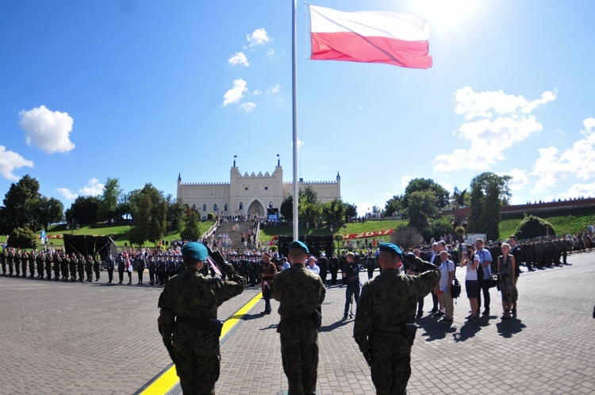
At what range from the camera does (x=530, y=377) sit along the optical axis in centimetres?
482

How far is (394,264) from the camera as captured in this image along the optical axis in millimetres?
3652

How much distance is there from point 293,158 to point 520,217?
56542mm

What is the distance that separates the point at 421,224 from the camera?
2003 inches

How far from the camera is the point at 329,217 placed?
59.9 m

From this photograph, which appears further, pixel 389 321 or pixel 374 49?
pixel 374 49

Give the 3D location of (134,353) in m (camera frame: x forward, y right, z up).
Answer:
(6.32, -2.93, -2.80)

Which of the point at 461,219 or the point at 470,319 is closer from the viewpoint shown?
the point at 470,319

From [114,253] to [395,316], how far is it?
2883 centimetres

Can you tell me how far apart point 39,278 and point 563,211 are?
64.2m

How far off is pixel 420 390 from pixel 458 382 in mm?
632

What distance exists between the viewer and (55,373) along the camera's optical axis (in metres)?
5.30

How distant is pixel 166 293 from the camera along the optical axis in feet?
11.9

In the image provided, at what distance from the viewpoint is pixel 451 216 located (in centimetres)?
6038

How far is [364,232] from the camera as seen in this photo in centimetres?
5662

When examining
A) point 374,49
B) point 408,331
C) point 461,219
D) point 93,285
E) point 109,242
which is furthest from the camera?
point 461,219

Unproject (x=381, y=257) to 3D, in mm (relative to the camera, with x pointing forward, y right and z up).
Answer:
(3711, 882, -631)

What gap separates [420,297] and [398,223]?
62488 millimetres

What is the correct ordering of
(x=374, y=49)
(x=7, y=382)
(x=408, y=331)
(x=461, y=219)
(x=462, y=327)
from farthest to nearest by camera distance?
(x=461, y=219) → (x=374, y=49) → (x=462, y=327) → (x=7, y=382) → (x=408, y=331)

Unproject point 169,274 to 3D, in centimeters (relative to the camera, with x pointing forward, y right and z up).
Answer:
(1894, -689, -416)

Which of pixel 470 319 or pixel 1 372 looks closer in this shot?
pixel 1 372

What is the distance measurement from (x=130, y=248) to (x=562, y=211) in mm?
59482

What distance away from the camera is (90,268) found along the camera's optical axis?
21.1m
